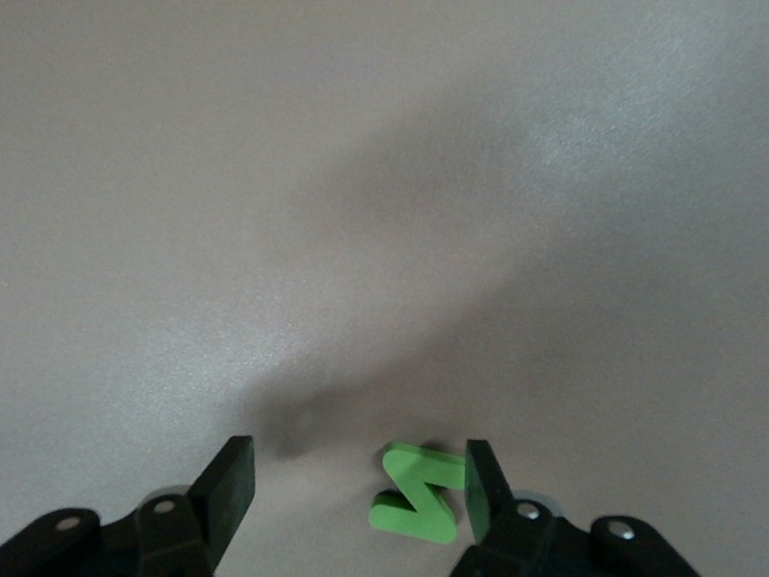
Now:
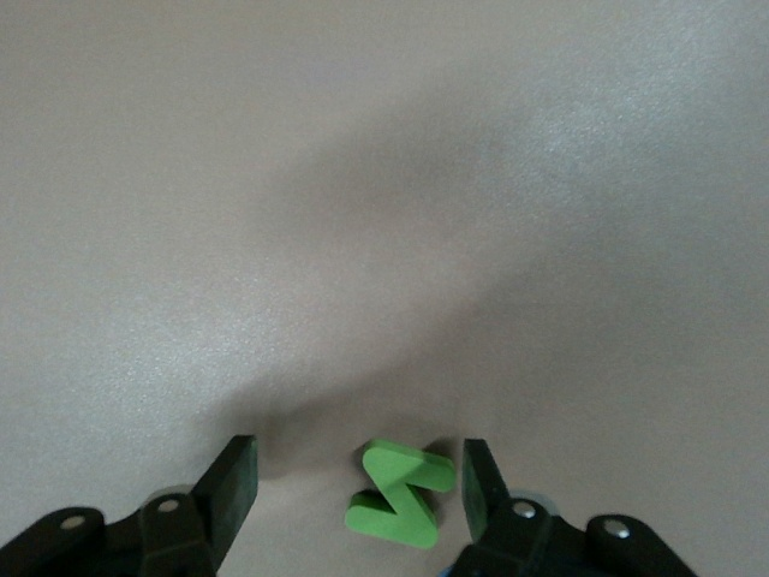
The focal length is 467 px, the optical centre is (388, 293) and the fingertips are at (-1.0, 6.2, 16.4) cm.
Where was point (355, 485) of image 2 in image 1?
[377, 485]
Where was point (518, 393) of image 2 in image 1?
[527, 394]
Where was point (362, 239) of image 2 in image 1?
[373, 255]
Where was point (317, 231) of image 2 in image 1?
[331, 249]
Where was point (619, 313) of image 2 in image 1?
[622, 313]
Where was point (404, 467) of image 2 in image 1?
[421, 466]
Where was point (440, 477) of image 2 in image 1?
[456, 476]
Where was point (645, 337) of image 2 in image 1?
[649, 335]
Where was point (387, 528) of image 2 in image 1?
[409, 525]
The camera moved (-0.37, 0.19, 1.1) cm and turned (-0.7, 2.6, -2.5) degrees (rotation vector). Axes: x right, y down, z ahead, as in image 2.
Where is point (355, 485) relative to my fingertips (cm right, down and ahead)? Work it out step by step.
Match in image 1: (377, 485)
Lens distortion: small
Without the rotation = (377, 485) rotated by (0.7, -2.6, 2.5) degrees = (348, 478)
Parallax in x = 348 - 355 = -7 px, too small to triangulate
Estimated depth ≈ 16.2 cm
Right of the camera = (x - centre x) * depth / focal length = (355 - 388) * 16.2 / 467 = -1.1 cm
Down from the camera = (y - centre y) * depth / focal length = (485 - 293) * 16.2 / 467 = 6.7 cm
Offset = (right, down, depth) - fingertips = (-1.1, 6.7, 16.2) - (-1.0, 6.2, 16.4) = (-0.1, 0.5, -0.2) cm
Between the fingers? yes
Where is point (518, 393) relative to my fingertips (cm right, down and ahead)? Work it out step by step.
Match in image 1: (527, 394)
Lens distortion: small
Without the rotation = (527, 394) rotated by (0.7, -2.6, 2.5) degrees = (500, 392)
Parallax in x = 500 - 518 = -18 px
Pixels from centre = 500 - 388 = 112 px
Depth = (focal length * move right - pixels from centre * move ahead) / parallax = (467 * (-0.37) - 112 * 1.1) / (-18) = (-172.79 - 123.2) / (-18) = -295.99 / (-18) = 16.4 cm
Right of the camera = (x - centre x) * depth / focal length = (518 - 388) * 16.4 / 467 = 4.6 cm
Down from the camera = (y - centre y) * depth / focal length = (393 - 293) * 16.4 / 467 = 3.5 cm
Offset = (right, down, depth) - fingertips = (4.6, 3.5, 16.4) - (-1.0, 6.2, 16.4) = (5.6, -2.7, 0.0) cm
Between the fingers? no
